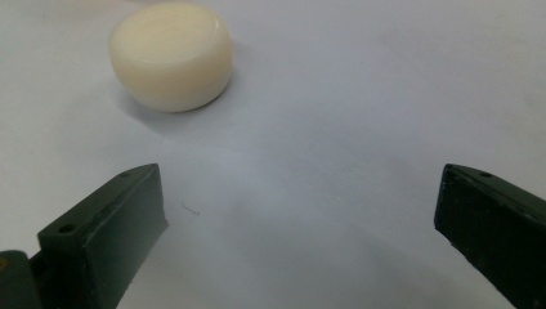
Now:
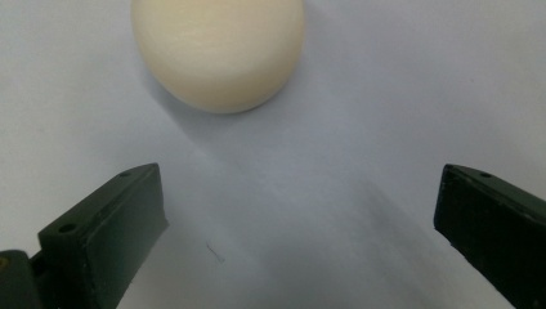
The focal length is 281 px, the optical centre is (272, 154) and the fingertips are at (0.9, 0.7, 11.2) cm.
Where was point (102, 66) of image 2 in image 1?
[84, 102]
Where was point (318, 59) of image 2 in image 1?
[249, 70]
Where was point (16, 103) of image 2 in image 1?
[8, 138]
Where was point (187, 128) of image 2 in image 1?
[156, 127]
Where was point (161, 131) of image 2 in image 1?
[135, 134]
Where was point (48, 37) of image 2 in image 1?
[39, 92]
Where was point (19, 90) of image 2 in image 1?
[13, 129]
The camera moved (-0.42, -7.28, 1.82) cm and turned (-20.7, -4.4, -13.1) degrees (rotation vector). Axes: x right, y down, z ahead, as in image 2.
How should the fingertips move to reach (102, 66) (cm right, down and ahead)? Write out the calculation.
Match in image 1: (84, 102)
Lens distortion: small
Without the rotation = (84, 102) rotated by (20.7, 4.4, 13.1) degrees = (115, -57)
Parallax in y = -57 - 66 = -123 px
Pixels from centre = -57 - 154 = -211 px
Depth = (focal length × move down - pixels from centre × move ahead) / parallax = (281 × (-7.28) - (-211) × 1.82) / (-123) = (-2045.68 - (-384.02)) / (-123) = -1661.66 / (-123) = 13.5 cm
Right of the camera = (x - centre x) × depth / focal length = (102 - 272) × 13.5 / 281 = -8.2 cm
Down from the camera = (y - centre y) × depth / focal length = (66 - 154) × 13.5 / 281 = -4.2 cm
From the fingertips = (right, down, depth) - fingertips = (-8.2, -4.2, 13.5) - (0.9, 0.7, 11.2) = (-9.1, -4.9, 2.3) cm
Is that point where the fingertips would close? no
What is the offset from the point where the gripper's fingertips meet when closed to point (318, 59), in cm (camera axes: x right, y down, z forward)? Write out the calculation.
Match in image 1: (249, 70)
Lens distortion: small
Without the rotation = (249, 70) rotated by (20.7, 4.4, 13.1) degrees = (305, -61)
Parallax in y = -61 - 59 = -120 px
Pixels from centre = -61 - 154 = -215 px
Depth = (focal length × move down - pixels from centre × move ahead) / parallax = (281 × (-7.28) - (-215) × 1.82) / (-120) = (-2045.68 - (-391.3)) / (-120) = -1654.38 / (-120) = 13.8 cm
Right of the camera = (x - centre x) × depth / focal length = (318 - 272) × 13.8 / 281 = 2.3 cm
Down from the camera = (y - centre y) × depth / focal length = (59 - 154) × 13.8 / 281 = -4.7 cm
From the fingertips = (right, down, depth) - fingertips = (2.3, -4.7, 13.8) - (0.9, 0.7, 11.2) = (1.4, -5.4, 2.6) cm
Is that point where the fingertips would close? no
